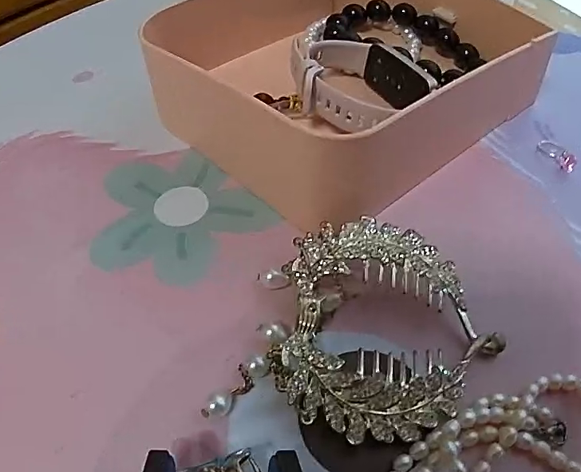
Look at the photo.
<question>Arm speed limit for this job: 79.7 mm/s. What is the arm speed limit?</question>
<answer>79.7 mm/s</answer>
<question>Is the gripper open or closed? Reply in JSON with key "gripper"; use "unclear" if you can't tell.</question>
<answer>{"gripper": "unclear"}</answer>
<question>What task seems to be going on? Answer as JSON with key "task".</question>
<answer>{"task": "tidying jewelry and accessories into a box"}</answer>
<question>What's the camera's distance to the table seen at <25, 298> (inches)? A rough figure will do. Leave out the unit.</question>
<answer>6</answer>
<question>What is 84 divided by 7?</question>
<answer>It's 12.</answer>
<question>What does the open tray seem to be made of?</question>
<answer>It seems to be made of plastic.</answer>
